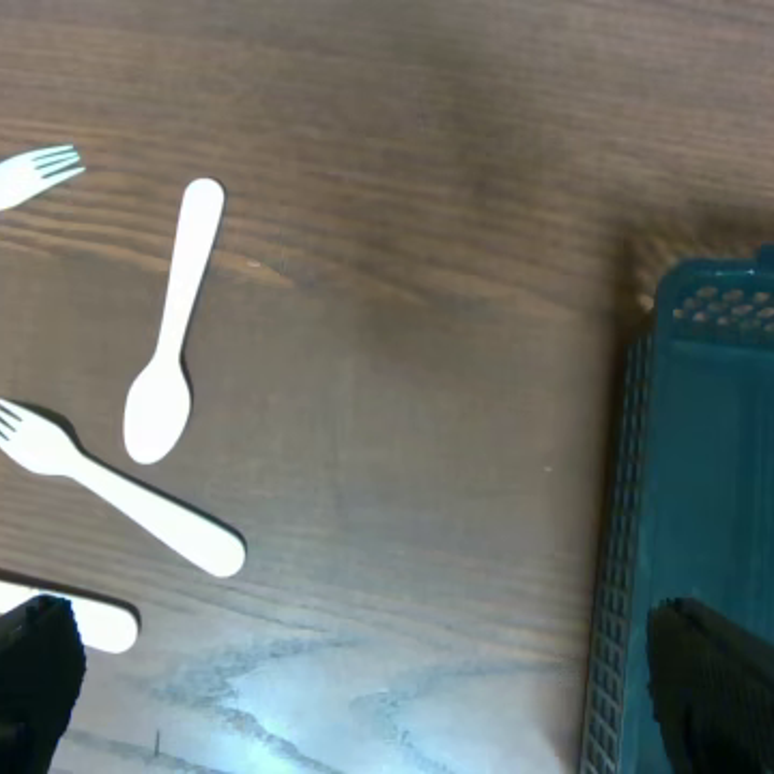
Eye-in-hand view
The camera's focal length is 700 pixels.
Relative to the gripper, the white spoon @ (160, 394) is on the left.
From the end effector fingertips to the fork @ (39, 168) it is 38.5 cm.
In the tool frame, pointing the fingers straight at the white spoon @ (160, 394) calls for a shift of 10.4 cm left and 9.7 cm down.
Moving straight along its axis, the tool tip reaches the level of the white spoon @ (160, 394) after 26.7 cm.
